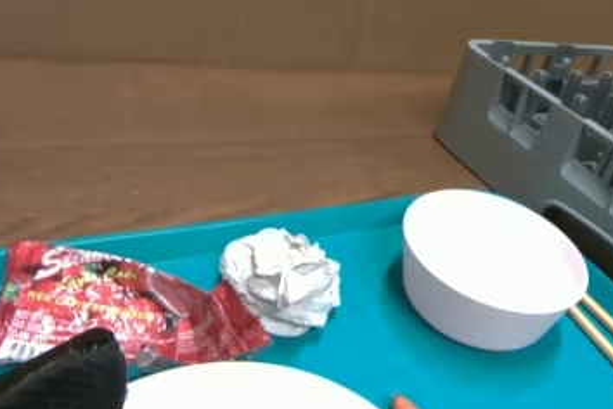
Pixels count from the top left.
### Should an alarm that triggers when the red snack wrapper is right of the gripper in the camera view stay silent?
yes

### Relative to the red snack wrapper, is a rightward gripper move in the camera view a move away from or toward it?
away from

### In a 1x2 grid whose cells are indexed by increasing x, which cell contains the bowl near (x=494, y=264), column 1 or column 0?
column 1

